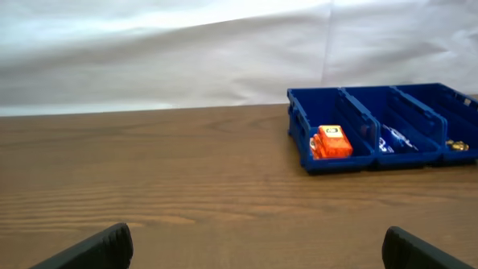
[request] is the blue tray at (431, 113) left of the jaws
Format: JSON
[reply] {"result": false}
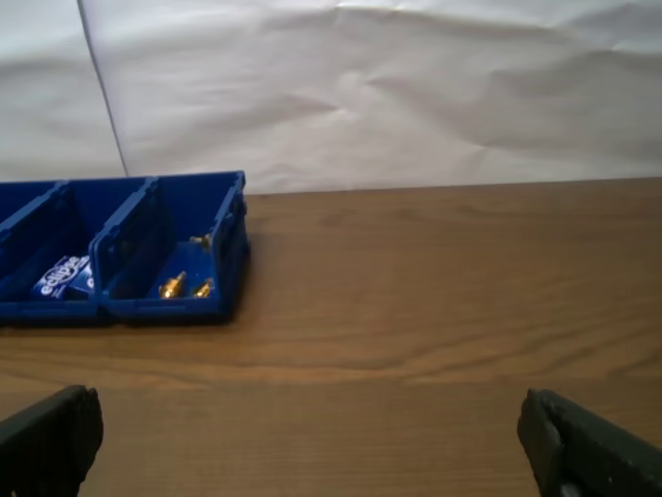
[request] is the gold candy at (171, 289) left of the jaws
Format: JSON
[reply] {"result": true}
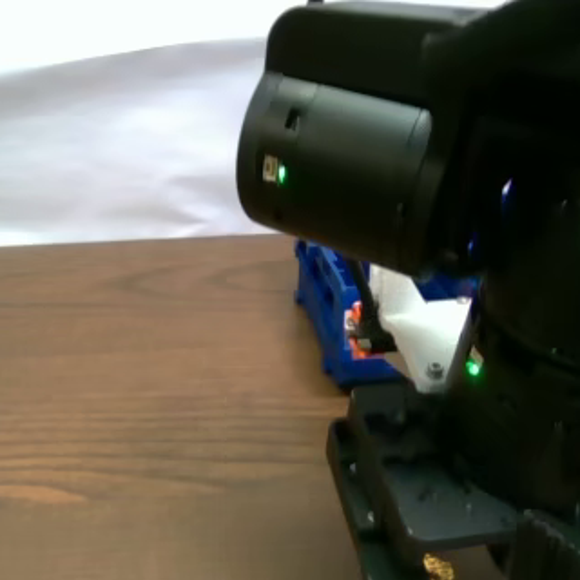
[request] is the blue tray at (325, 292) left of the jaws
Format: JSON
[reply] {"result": false}
